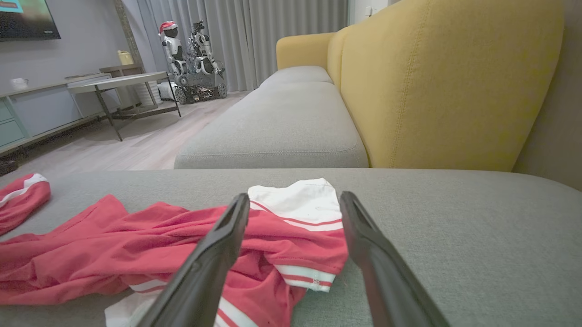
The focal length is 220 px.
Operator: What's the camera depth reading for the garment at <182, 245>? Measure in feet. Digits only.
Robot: 0.7
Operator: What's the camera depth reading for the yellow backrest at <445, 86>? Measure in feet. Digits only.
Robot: 1.4
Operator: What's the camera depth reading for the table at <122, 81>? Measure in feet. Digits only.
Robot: 5.6
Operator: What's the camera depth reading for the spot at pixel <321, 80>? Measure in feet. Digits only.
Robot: 5.1
